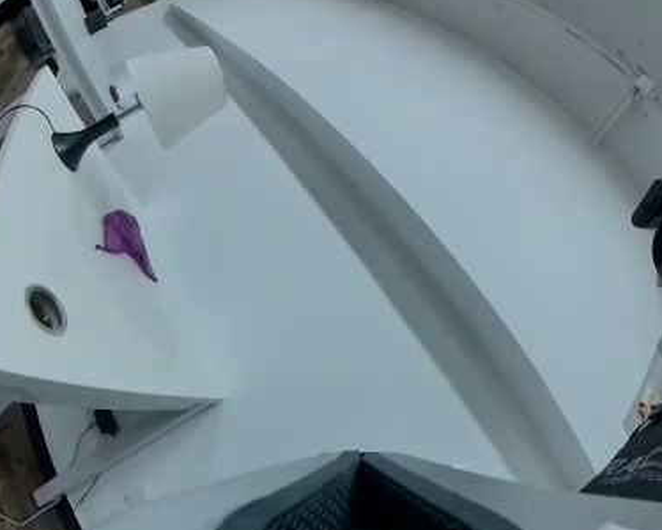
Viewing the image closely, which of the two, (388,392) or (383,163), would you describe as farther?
(383,163)

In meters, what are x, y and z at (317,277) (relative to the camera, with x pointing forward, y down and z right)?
(0.813, 0.036, -0.040)

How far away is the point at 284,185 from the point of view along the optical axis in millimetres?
990

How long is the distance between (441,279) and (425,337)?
183 millimetres

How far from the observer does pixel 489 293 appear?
0.624 m

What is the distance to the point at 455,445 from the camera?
573 millimetres

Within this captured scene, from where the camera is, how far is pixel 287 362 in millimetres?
686

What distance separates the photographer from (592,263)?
70.7cm

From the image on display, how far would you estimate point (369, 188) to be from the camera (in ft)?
2.976

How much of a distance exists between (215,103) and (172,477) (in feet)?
2.999

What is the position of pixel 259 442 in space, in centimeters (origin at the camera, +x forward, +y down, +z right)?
(58.0, 44.3, -19.4)

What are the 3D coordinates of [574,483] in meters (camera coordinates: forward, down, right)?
(0.453, 0.632, 0.752)

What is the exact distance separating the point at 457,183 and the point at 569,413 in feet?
2.460

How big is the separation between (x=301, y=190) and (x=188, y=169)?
1.589 ft

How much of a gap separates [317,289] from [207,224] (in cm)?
45.1

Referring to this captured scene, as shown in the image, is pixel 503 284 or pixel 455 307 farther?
pixel 455 307

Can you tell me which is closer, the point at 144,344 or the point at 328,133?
the point at 144,344

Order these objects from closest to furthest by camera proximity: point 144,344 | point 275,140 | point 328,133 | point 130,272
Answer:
point 144,344 < point 130,272 < point 328,133 < point 275,140

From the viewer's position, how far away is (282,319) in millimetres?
745

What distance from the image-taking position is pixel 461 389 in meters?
0.652

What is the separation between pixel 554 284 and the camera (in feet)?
2.137

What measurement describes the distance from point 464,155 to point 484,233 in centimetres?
34.6

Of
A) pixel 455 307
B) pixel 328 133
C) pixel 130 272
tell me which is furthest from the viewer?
pixel 328 133
